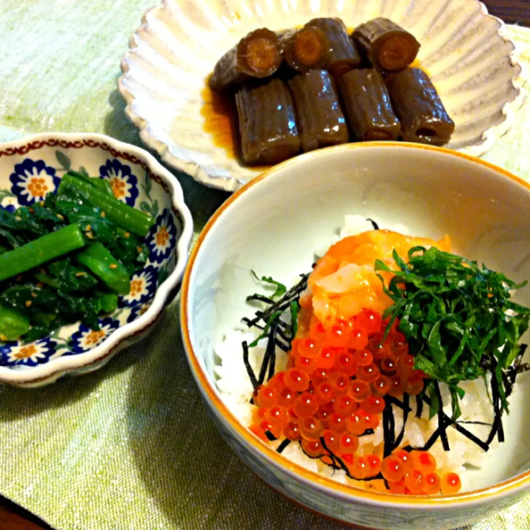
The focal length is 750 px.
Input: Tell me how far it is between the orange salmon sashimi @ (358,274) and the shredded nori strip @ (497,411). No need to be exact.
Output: Approx. 61 millimetres.
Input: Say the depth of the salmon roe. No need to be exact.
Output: Approx. 220 millimetres.
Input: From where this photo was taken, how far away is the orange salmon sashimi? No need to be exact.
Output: Approx. 239 millimetres.
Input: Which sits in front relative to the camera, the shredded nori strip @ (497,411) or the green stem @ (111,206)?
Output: The shredded nori strip.
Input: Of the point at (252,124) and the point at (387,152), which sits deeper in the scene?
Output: The point at (252,124).
